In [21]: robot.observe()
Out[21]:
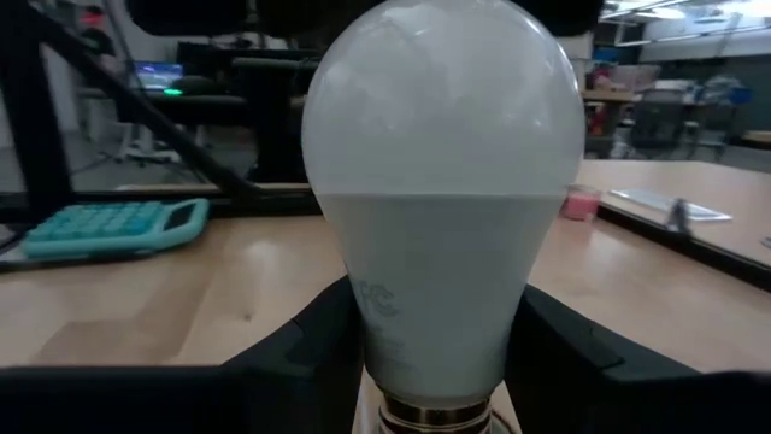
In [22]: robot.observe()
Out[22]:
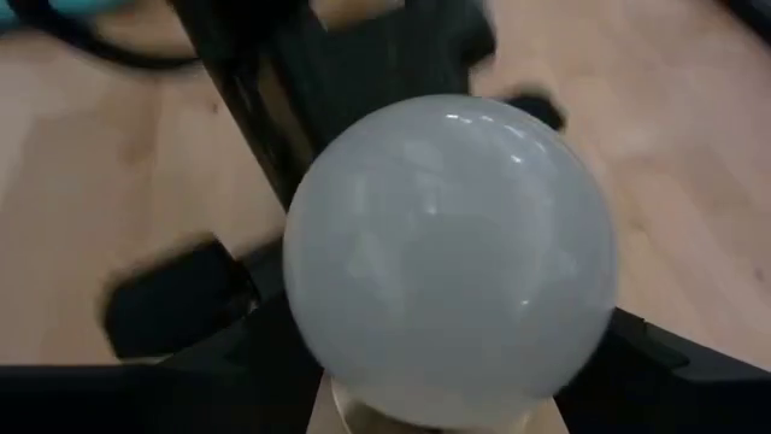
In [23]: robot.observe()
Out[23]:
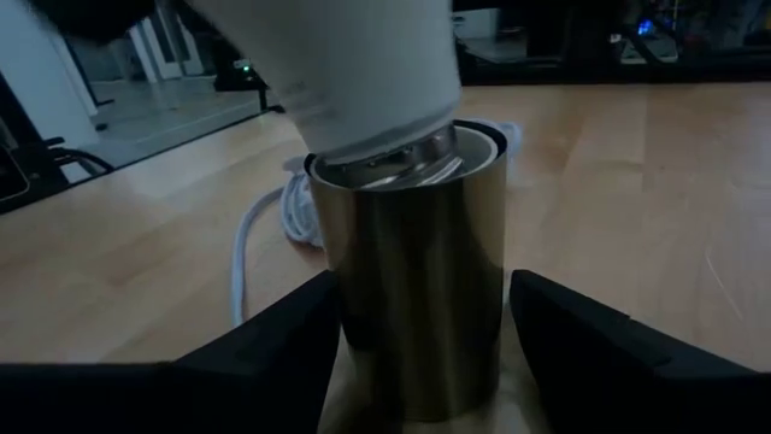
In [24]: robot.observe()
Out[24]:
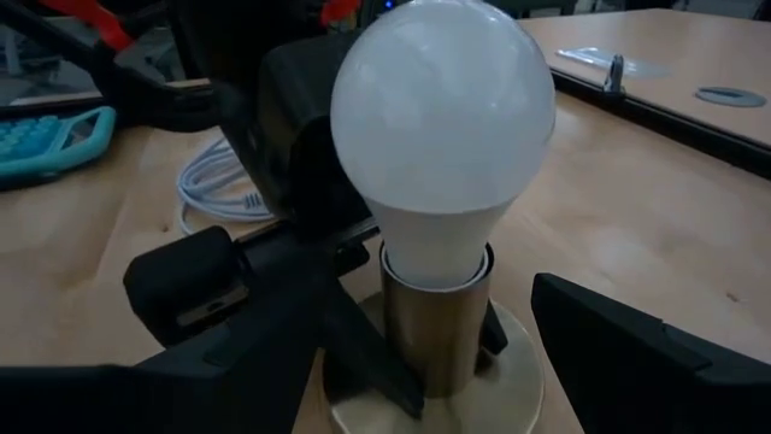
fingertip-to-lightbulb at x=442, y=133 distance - 4.3 centimetres.
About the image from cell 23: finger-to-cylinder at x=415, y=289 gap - 2.6 centimetres.
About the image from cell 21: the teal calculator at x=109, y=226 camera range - 38.6 centimetres.
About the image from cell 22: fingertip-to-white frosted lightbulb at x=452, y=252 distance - 4.7 centimetres.
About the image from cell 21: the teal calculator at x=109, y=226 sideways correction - 29.0 centimetres to the left.
